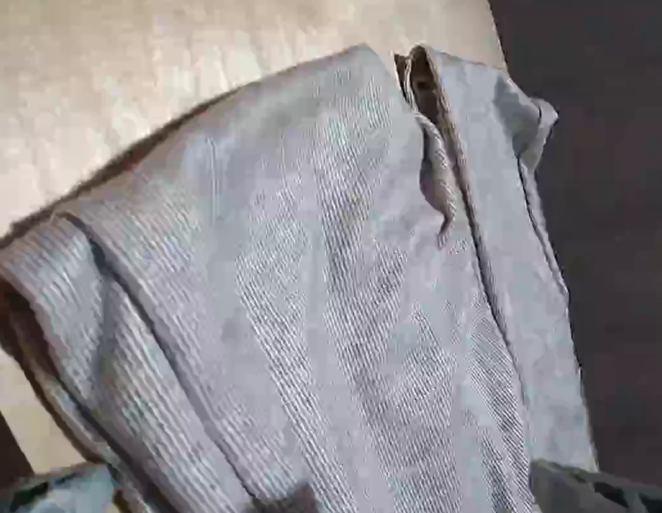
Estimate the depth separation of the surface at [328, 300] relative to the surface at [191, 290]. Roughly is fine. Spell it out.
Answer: seventy millimetres
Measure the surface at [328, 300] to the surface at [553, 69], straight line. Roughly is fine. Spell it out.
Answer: one thousand twenty-six millimetres
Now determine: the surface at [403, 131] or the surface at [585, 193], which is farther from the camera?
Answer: the surface at [585, 193]
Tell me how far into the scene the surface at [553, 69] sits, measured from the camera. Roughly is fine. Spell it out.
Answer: one thousand seventy-nine millimetres
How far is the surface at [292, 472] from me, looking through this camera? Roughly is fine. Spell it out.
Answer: one hundred forty-five millimetres
